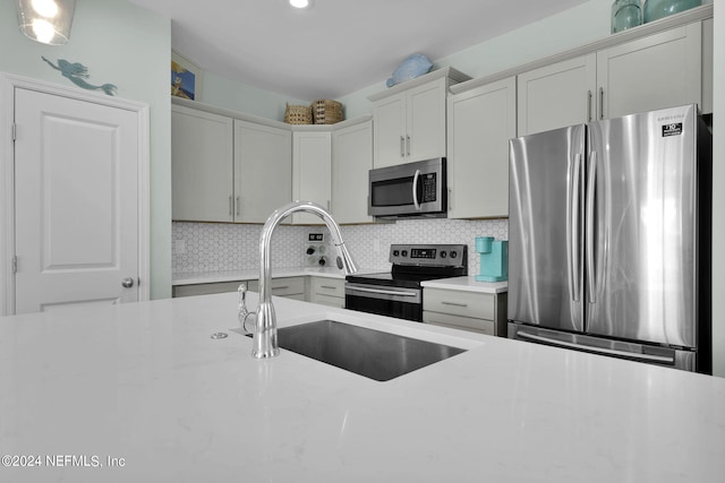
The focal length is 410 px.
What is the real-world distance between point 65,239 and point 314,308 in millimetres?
1829

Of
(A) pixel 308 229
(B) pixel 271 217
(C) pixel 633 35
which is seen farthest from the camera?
(A) pixel 308 229

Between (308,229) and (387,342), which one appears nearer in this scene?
(387,342)

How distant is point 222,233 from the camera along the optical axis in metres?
3.90

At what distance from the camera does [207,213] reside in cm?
345

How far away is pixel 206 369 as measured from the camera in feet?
2.91

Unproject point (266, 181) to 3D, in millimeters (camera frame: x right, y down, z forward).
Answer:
(-892, -559, 3838)

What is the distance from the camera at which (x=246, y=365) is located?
91 cm

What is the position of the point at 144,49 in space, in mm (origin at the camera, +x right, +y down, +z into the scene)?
(-1454, -1284, 2748)

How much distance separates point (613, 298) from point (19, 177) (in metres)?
3.15

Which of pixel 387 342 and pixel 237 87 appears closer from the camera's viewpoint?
pixel 387 342

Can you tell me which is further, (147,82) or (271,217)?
(147,82)

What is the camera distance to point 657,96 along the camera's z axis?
2.11 meters

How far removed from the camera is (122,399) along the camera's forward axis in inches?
28.4

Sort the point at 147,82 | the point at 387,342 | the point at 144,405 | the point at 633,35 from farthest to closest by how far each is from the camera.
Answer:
the point at 147,82 > the point at 633,35 > the point at 387,342 > the point at 144,405

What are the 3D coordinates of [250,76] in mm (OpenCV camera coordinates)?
(-1047, -1552, 3865)

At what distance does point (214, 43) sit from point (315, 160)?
1.32 metres

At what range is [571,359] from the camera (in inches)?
37.3

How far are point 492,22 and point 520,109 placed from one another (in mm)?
765

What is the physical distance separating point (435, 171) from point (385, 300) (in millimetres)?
1029

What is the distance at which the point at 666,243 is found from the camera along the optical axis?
67.1 inches

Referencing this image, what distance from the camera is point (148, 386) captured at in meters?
0.78

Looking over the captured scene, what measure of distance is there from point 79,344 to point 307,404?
76cm
